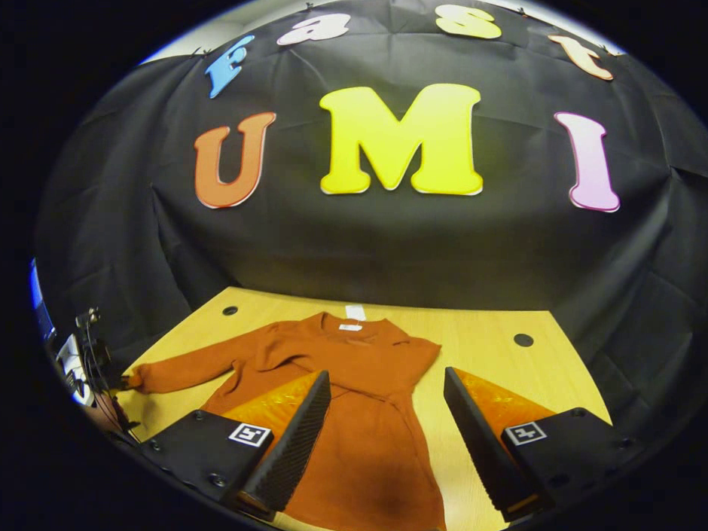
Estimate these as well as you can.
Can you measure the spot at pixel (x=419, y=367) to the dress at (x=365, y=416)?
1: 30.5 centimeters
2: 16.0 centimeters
2
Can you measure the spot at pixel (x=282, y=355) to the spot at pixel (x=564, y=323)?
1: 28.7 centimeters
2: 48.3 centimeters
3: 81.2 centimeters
3
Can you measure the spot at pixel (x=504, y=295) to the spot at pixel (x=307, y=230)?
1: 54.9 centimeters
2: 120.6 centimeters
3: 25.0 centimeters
1
